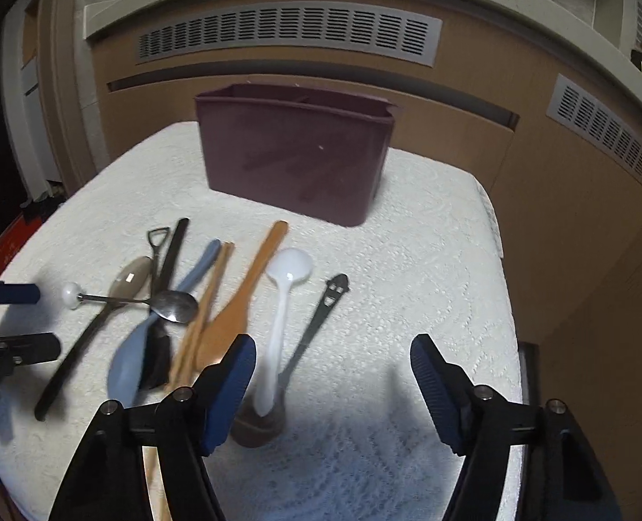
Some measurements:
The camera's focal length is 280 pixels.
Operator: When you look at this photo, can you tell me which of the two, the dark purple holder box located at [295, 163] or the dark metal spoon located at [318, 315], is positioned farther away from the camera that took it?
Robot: dark purple holder box
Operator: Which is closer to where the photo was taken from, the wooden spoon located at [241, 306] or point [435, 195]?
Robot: wooden spoon located at [241, 306]
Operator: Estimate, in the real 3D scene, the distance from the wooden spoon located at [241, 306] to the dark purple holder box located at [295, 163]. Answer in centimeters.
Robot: 12
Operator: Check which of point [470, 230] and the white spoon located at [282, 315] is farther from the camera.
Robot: point [470, 230]
